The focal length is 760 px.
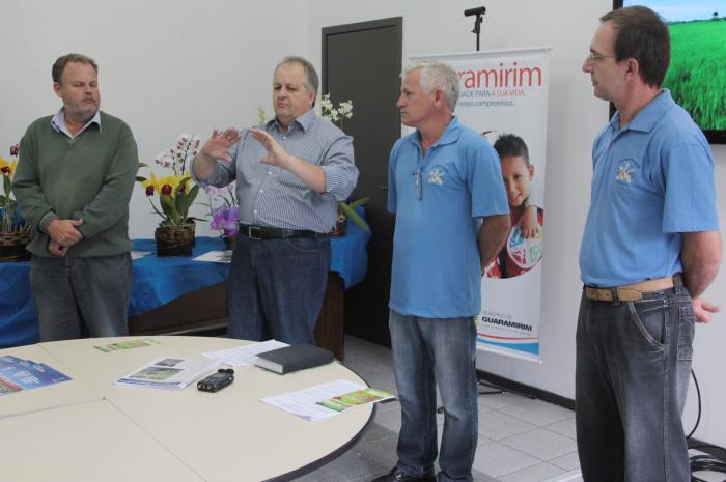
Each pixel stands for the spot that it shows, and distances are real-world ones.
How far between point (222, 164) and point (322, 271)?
0.61 meters

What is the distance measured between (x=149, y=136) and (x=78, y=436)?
378 centimetres

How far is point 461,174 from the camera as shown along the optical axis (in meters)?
2.60

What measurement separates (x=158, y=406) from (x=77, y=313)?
1.57m

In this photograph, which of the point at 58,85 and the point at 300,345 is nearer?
the point at 300,345

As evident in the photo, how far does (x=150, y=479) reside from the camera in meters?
1.39

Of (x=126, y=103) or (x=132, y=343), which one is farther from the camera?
(x=126, y=103)

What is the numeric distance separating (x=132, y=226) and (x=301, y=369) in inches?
130

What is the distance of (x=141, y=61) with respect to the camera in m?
5.03

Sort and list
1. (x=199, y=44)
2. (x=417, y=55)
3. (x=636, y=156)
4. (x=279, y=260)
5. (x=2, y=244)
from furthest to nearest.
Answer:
(x=199, y=44) → (x=417, y=55) → (x=2, y=244) → (x=279, y=260) → (x=636, y=156)

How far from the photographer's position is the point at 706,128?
3.18 m

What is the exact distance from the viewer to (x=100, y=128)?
10.4 feet

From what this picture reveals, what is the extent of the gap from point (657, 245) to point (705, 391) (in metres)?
1.58

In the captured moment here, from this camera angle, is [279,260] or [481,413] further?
[481,413]

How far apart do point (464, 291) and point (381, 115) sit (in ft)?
8.56

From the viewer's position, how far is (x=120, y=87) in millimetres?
4961

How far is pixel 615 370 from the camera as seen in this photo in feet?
6.91

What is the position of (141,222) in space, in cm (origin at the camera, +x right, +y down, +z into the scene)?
(-148, -13, 509)

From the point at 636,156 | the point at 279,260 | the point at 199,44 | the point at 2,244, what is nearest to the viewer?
the point at 636,156

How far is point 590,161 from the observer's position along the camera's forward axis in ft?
12.1

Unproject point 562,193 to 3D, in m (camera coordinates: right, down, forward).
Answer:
(1.02, -0.24, 3.86)

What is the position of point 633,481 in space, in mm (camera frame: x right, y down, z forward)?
(738, 657, 2074)

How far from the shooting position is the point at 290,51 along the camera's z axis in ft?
18.8
